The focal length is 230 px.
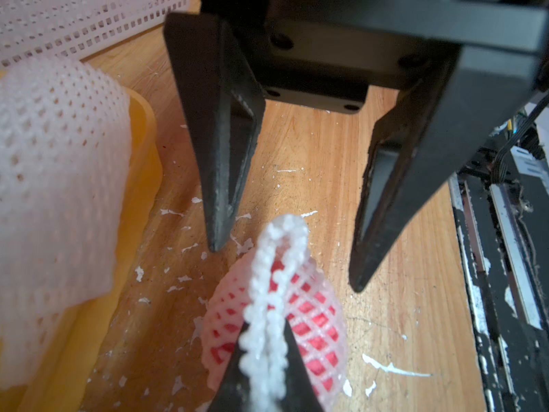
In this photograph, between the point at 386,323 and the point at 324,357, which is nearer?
the point at 324,357

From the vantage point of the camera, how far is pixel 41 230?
0.346 feet

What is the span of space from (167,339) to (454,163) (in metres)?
0.20

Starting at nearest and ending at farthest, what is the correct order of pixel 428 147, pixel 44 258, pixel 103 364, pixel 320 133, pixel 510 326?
1. pixel 428 147
2. pixel 44 258
3. pixel 103 364
4. pixel 510 326
5. pixel 320 133

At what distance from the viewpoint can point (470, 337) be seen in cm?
19.1

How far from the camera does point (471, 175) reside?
0.27 metres

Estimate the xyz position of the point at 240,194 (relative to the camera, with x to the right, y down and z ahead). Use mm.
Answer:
(-17, -6, 113)

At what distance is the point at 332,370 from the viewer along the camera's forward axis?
9.1 cm

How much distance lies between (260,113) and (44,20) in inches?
11.47

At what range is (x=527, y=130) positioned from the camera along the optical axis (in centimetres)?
32.6

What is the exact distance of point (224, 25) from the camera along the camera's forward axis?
0.07m

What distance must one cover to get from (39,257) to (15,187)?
0.03 metres

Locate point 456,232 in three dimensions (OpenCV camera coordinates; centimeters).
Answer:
(18.1, 2.4, 23.7)

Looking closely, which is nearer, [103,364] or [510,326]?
[103,364]

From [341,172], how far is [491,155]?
0.650 feet

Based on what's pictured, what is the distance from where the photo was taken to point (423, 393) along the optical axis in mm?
171

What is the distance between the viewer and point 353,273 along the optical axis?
103mm
